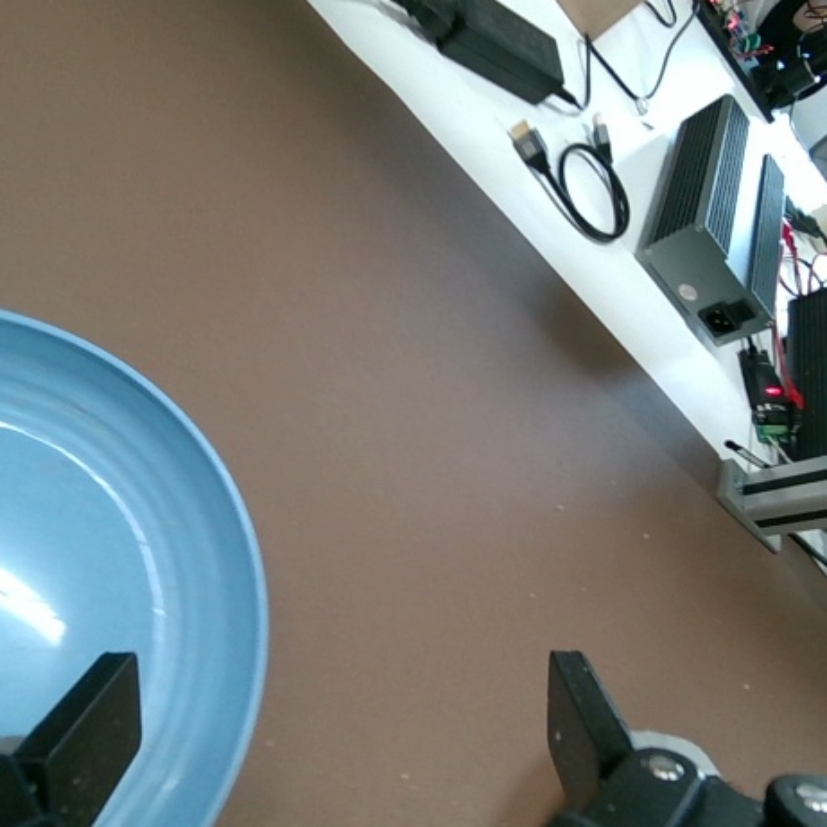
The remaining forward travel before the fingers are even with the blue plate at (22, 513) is 6 cm.
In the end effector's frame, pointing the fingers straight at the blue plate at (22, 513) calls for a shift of 11 cm left and 2 cm up.
